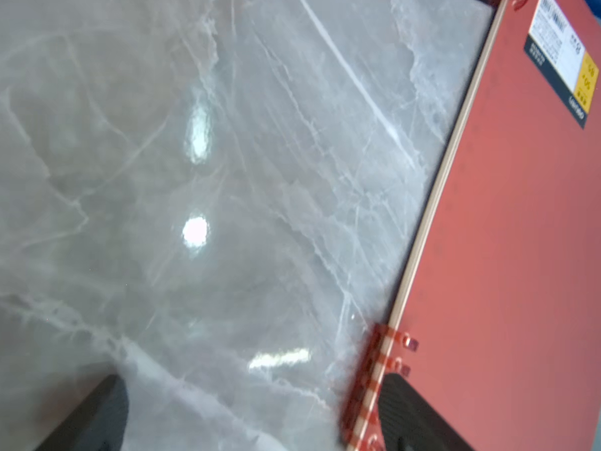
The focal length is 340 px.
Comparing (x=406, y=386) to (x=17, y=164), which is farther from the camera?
(x=406, y=386)

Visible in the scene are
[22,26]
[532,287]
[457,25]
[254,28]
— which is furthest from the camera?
[532,287]

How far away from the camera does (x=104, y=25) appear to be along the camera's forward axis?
0.278 feet

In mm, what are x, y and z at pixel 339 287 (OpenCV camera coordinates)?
(14, 22, 134)

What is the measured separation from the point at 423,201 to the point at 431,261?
0.081 feet

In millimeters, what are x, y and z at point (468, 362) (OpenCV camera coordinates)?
(76, 59, 173)

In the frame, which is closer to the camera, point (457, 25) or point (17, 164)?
point (17, 164)

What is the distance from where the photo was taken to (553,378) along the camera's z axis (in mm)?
212

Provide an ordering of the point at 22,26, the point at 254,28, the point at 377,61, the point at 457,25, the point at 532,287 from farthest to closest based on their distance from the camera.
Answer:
the point at 532,287 > the point at 457,25 > the point at 377,61 > the point at 254,28 > the point at 22,26

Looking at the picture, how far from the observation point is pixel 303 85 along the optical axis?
121 millimetres

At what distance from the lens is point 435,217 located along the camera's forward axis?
15.6 cm

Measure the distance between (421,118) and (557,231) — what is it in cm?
11.4

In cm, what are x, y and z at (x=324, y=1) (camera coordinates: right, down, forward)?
(0.8, -7.9, 12.4)

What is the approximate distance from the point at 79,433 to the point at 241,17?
11.6 centimetres

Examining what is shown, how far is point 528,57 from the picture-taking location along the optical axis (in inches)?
7.33

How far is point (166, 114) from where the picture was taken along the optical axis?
95 mm

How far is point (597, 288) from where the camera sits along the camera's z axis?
0.775 ft

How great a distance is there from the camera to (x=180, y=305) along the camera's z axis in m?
0.101

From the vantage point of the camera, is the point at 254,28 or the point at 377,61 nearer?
the point at 254,28

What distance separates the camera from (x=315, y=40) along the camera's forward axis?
0.123m

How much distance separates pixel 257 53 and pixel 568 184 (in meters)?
0.197

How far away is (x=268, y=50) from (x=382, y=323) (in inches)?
4.16

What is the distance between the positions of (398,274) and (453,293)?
32mm
